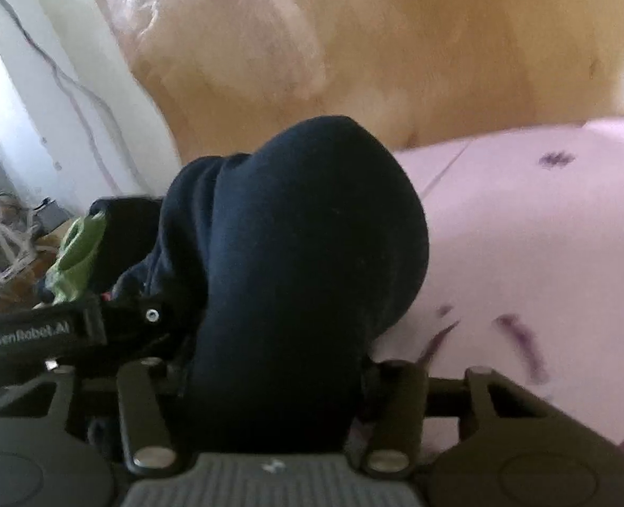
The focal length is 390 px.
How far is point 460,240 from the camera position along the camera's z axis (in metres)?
0.275

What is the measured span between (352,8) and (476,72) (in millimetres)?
161

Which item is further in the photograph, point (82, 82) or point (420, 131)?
point (82, 82)

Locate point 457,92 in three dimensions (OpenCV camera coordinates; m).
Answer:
(0.162, -0.176, 0.385)

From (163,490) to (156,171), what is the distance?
2.345 feet

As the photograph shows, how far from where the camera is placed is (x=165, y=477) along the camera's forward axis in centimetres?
5.2

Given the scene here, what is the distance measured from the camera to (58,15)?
0.530m

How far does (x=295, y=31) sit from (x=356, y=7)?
99 mm

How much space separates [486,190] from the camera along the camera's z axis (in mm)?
321

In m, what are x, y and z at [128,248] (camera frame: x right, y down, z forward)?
(-0.160, -0.005, 0.318)

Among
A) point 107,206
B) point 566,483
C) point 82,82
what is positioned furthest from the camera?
point 82,82

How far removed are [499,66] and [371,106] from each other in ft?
0.591

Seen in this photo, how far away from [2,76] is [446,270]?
827 millimetres

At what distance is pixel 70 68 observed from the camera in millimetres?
587

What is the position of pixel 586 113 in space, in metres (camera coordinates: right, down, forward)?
(0.269, -0.135, 0.295)

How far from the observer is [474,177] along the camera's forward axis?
1.143 feet

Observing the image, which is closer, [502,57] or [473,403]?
[473,403]

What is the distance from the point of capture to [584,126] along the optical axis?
30.8cm

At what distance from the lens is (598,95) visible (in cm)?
27.6

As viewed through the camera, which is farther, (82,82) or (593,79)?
(82,82)

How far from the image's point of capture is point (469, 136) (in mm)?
408

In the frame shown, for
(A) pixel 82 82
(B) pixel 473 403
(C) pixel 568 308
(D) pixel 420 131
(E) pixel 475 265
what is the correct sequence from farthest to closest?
1. (A) pixel 82 82
2. (D) pixel 420 131
3. (E) pixel 475 265
4. (C) pixel 568 308
5. (B) pixel 473 403

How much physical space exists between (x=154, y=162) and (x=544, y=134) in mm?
628
